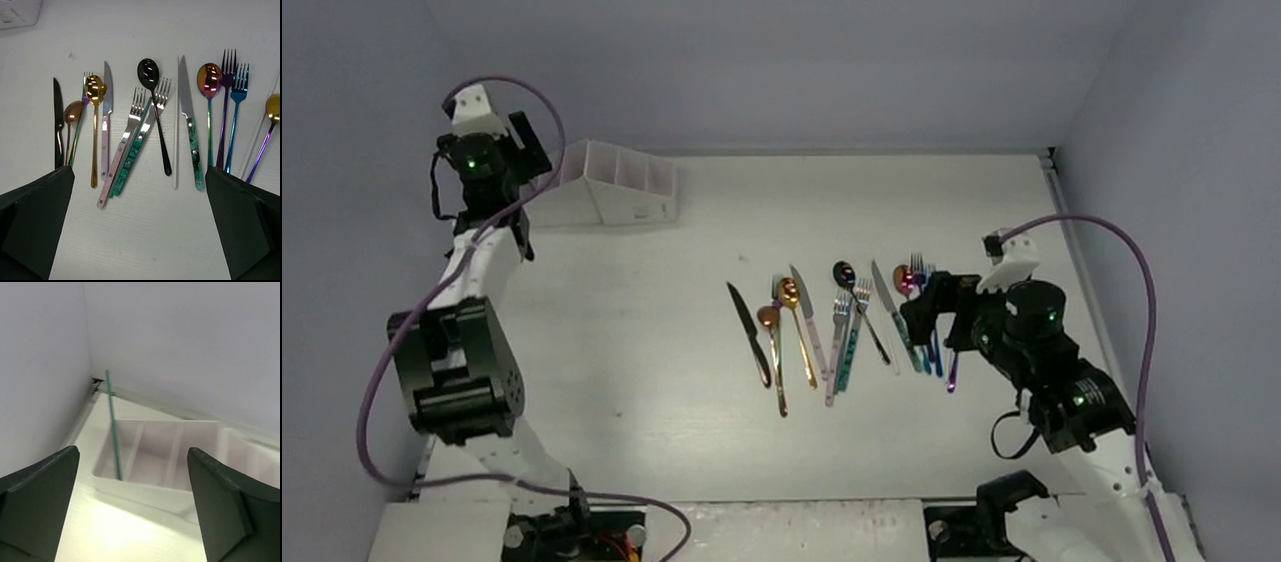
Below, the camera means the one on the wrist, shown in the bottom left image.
From the lens, the white rack at (160,456) is about 379 mm away.
For alignment with the white rack at (160,456), the direction of travel is right.
